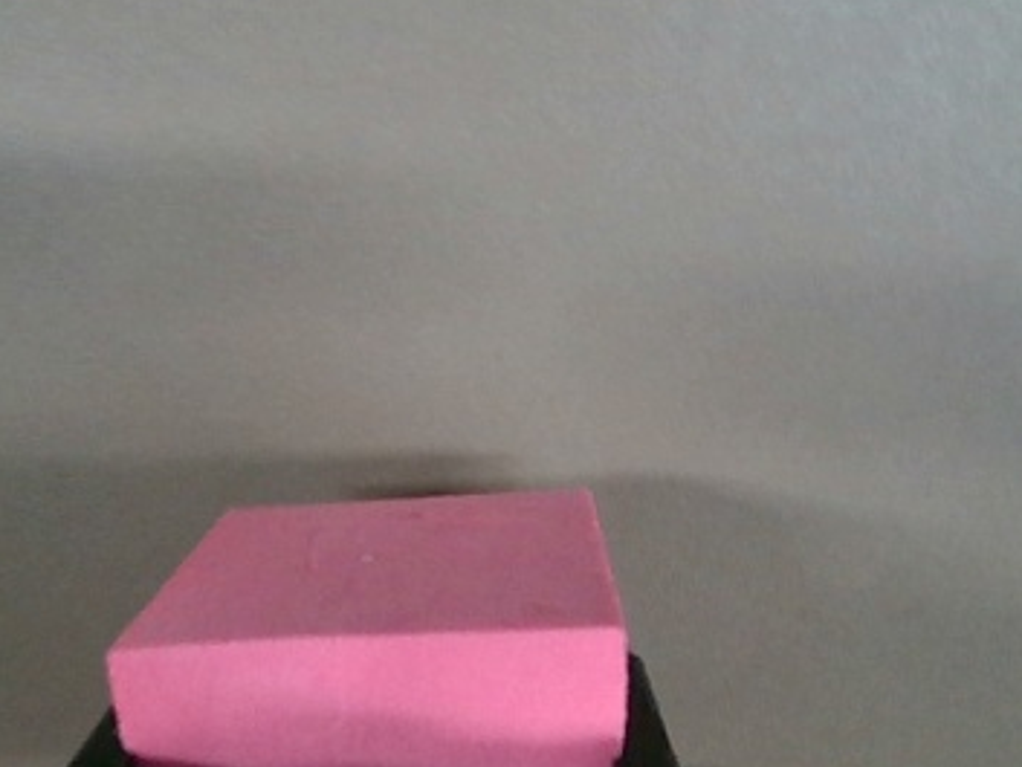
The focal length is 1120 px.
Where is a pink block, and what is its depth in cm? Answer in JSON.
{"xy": [372, 693], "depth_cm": 12.3}
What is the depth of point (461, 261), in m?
0.211
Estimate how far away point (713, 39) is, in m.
0.203
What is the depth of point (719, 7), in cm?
20.3
